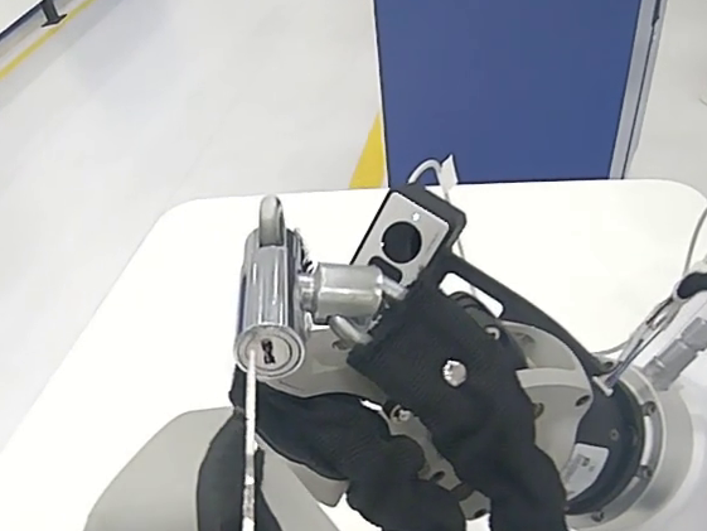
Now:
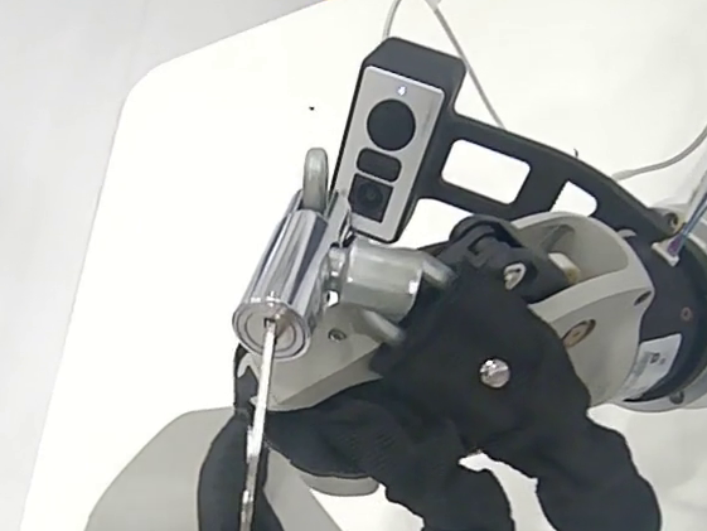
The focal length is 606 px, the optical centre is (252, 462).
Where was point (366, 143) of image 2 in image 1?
[377, 252]
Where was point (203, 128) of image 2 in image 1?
[222, 254]
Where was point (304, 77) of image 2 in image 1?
[319, 238]
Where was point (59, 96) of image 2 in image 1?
[91, 213]
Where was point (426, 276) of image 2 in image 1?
moved
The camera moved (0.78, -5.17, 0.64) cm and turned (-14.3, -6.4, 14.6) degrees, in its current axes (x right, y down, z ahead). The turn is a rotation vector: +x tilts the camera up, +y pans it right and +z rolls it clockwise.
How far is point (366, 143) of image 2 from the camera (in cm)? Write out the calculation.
Same point in image 1: (377, 252)
Lens distortion: small
With the camera's turn undone = (377, 252) rotated by (14.3, 6.4, -14.6) degrees = (383, 14)
Disparity in y = 14 − 143 = -129 px
Pixels from centre = 14 − 462 = -448 px
Depth = (focal length × move down − pixels from centre × move ahead) / disparity = (606 × (-5.17) − (-448) × 0.64) / (-129) = (-3133.02 − (-286.72)) / (-129) = -2846.3 / (-129) = 22.1 cm
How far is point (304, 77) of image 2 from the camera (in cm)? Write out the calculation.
Same point in image 1: (319, 238)
Lens distortion: too large to triangulate
Depth ≈ 55.7 cm
